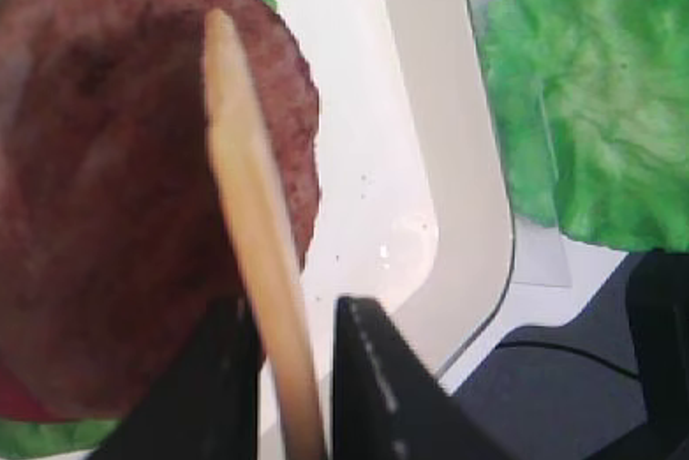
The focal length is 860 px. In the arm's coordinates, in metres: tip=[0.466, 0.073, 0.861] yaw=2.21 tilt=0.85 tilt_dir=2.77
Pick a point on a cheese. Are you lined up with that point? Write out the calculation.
Cheese: pixel (258, 259)
Where the gripper would land if it went straight down: (137, 302)
Gap right in the image: about -0.014 m, ignoring height (the point only appears right of the landing spot because of the viewpoint)
Gap up in the image: about 0.012 m
Image right, in the arm's axes = (cos(yaw), sin(yaw)) = (cos(2.21), sin(2.21)) = (-0.597, 0.803)
Image up, in the arm's axes = (-sin(yaw), cos(yaw)) = (-0.803, -0.597)
Move = gap right * image right + gap up * image up = -0.014 * (-0.597, 0.803) + 0.012 * (-0.803, -0.597) = (-0.001, -0.018) m
New position = tip + move = (0.466, 0.073) + (-0.001, -0.018) = (0.465, 0.055) m
Distance to move = sqrt((-0.001)^2 + (-0.018)^2) = 0.018 m
Lined up (within 0.02 m)? 0.018 < 0.02, so yes
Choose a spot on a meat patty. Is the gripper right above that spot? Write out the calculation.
Meat patty: pixel (106, 226)
Where the gripper would land if it went straight down: (137, 302)
Gap right in the image: about -0.006 m
Gap up in the image: about 0.013 m
Image right, in the arm's axes = (cos(yaw), sin(yaw)) = (cos(2.21), sin(2.21)) = (-0.597, 0.803)
Image up, in the arm's axes = (-sin(yaw), cos(yaw)) = (-0.803, -0.597)
Move = gap right * image right + gap up * image up = -0.006 * (-0.597, 0.803) + 0.013 * (-0.803, -0.597) = (-0.007, -0.013) m
New position = tip + move = (0.466, 0.073) + (-0.007, -0.013) = (0.459, 0.060) m
Distance to move = sqrt((-0.007)^2 + (-0.013)^2) = 0.015 m
Lined up (within 0.02 m)? 0.015 < 0.02, so yes
